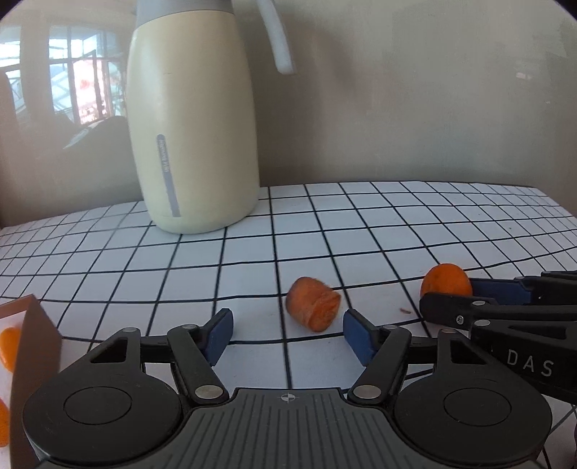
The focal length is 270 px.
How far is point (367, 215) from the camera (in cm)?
28.6
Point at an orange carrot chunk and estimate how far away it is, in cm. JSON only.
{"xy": [313, 303], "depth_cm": 15.6}
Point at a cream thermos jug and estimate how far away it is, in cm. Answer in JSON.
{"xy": [190, 136], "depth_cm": 20.8}
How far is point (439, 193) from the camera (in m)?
0.340
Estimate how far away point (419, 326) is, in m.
0.164
